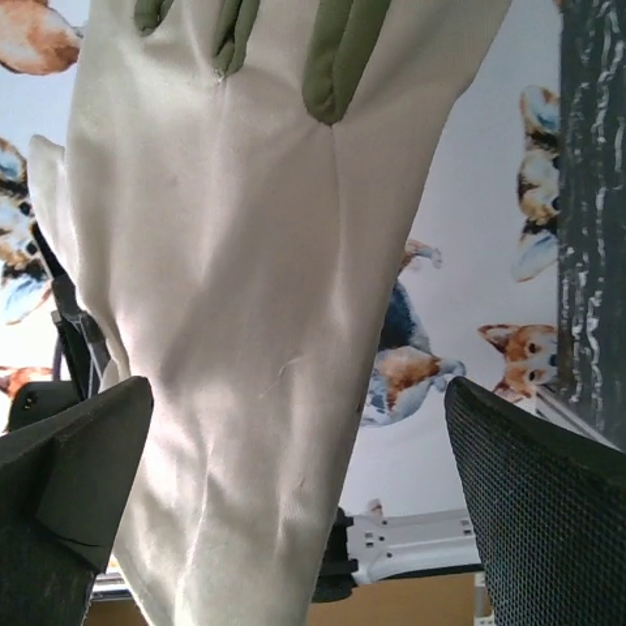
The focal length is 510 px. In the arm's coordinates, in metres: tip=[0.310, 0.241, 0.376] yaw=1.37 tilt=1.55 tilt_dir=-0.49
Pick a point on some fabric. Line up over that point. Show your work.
Fabric: pixel (270, 261)
Spot straight below the gripper: (298, 385)
Error right in the image ≈ -0.034 m
Error up in the image ≈ -0.014 m (measured parallel to the ground, though from here the point appears above the landing spot)
Image right, in the arm's axes = (cos(yaw), sin(yaw)) = (cos(1.37), sin(1.37)) = (0.199, 0.980)
Image up, in the arm's axes = (-sin(yaw), cos(yaw)) = (-0.980, 0.199)
Move = error right × image right + error up × image up = -0.034 × (0.199, 0.980) + (-0.014) × (-0.980, 0.199) = (0.007, -0.036) m
Target = tip + move = (0.310, 0.241) + (0.007, -0.036) = (0.317, 0.205) m
Distance to move = √(0.007² + (-0.036)²) = 0.037 m
Lined up to begin with (within 0.02 m)? 0.037 ≥ 0.02, so no
